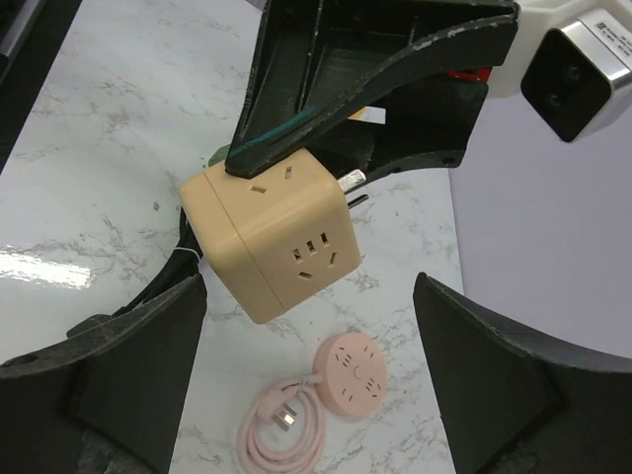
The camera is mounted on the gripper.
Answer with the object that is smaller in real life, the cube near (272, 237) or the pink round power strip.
cube
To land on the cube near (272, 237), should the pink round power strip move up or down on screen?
up
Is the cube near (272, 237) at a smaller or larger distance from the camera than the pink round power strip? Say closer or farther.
closer
